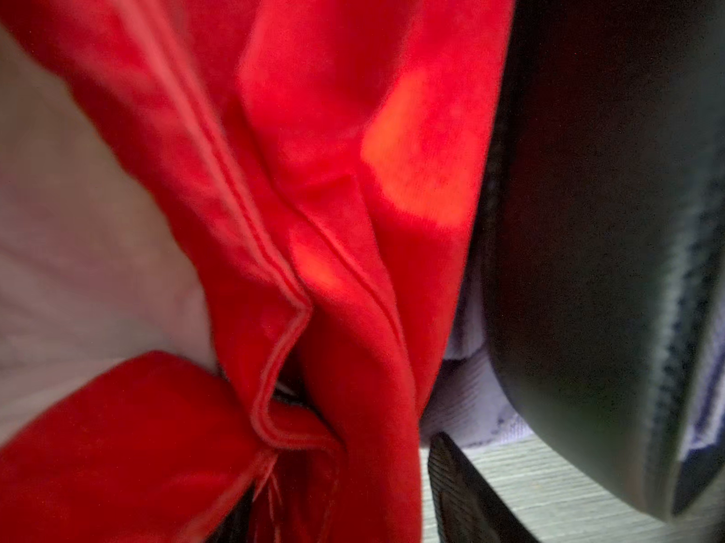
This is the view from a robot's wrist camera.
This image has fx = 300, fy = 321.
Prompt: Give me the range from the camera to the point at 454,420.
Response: Its depth is about 4.0 in.

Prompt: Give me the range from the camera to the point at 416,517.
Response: Its depth is about 3.1 in.

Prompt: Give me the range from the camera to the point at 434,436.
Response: Its depth is about 3.9 in.

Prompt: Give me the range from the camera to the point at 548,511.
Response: Its depth is about 5.5 in.

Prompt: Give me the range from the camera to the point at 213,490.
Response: Its depth is about 2.7 in.

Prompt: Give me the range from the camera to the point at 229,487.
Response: Its depth is about 2.7 in.

